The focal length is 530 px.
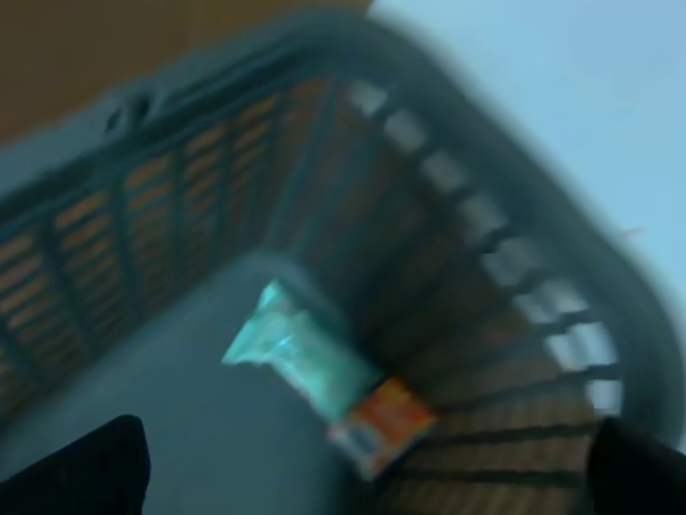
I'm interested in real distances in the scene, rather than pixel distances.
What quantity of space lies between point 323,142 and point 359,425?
0.218 m

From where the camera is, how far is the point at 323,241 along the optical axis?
1.433ft

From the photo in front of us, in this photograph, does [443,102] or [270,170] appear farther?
[270,170]

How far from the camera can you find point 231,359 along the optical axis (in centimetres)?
42.3

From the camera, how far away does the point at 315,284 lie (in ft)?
1.518

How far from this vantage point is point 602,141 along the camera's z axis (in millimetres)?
446

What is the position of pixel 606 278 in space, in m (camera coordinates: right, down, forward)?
(0.144, 0.011, 0.279)

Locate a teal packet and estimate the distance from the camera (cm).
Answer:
(301, 344), 42.3 cm

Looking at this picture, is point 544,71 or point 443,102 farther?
point 544,71

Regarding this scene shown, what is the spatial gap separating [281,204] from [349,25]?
0.174 meters

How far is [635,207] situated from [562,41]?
0.157 metres

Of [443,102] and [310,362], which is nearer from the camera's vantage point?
[443,102]

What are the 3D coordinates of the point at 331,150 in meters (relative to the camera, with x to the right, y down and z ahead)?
(-0.007, -0.073, 0.359)

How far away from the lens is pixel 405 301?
407 millimetres

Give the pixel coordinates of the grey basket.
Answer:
(89, 131)

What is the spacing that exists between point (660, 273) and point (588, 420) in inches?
9.30

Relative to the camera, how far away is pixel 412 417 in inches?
16.67

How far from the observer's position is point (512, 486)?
30.9cm

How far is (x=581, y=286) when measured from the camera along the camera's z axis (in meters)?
0.292
